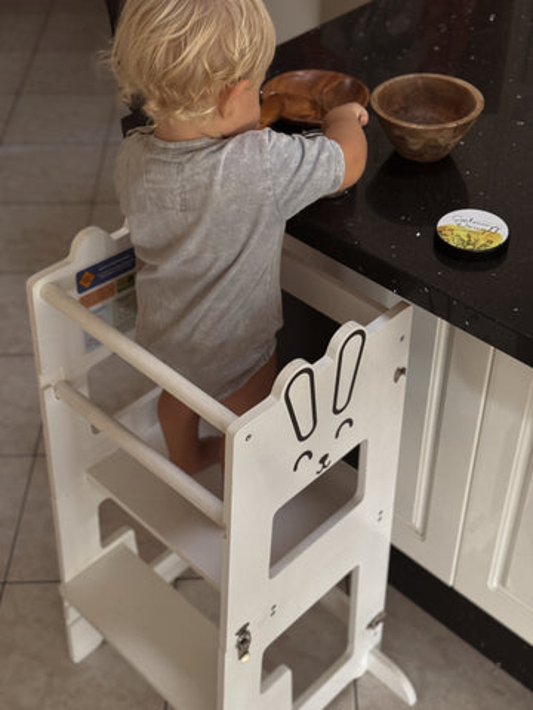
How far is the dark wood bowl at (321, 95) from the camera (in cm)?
150.7
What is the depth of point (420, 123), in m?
1.425
